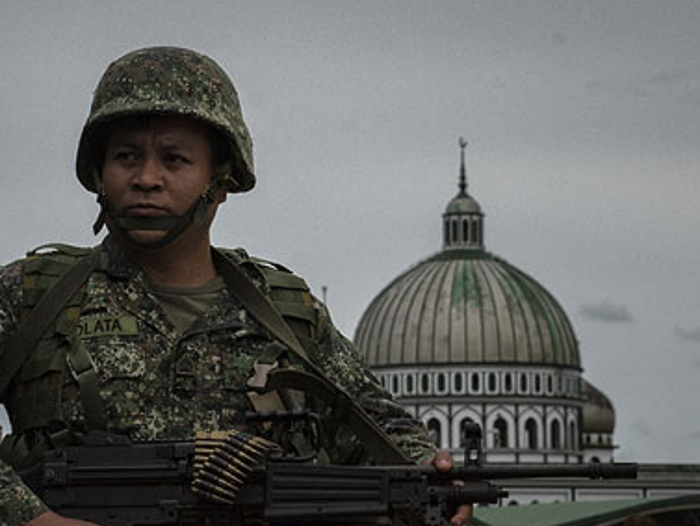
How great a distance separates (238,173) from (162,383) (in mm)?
509

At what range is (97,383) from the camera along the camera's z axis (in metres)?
4.84

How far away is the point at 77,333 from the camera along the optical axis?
192 inches

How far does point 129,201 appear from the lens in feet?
16.0

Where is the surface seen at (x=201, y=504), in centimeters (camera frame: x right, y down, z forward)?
(-30, 48, 464)

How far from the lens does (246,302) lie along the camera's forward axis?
16.6 ft

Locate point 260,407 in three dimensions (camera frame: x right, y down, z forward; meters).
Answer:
(-0.19, 0.31, 4.94)

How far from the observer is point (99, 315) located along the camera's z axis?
492 centimetres

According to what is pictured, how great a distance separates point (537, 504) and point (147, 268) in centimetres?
6247

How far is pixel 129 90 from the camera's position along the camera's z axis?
489cm

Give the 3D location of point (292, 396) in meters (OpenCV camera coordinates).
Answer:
(-0.12, 0.29, 4.99)

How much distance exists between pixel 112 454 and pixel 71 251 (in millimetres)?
593

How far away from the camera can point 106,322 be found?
4916mm

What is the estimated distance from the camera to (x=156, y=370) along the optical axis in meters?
4.91

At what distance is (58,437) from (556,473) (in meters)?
1.02

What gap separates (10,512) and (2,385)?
1.31ft

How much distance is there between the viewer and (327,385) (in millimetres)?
4988

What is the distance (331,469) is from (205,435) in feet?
0.88
